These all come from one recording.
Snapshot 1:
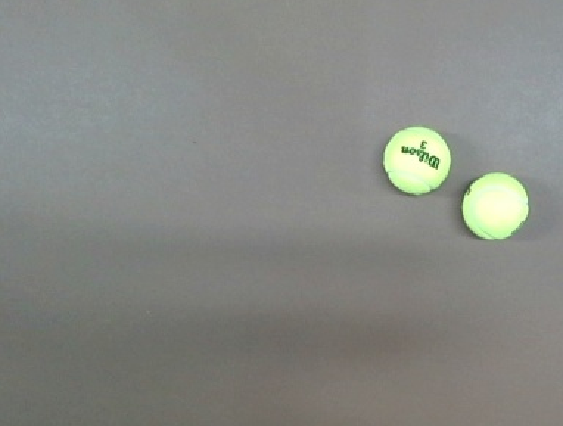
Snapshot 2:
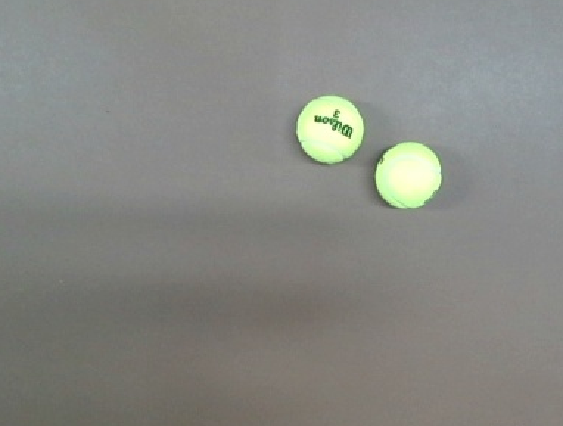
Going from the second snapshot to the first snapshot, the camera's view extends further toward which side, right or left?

Left.

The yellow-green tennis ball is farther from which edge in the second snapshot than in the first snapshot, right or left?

Right.

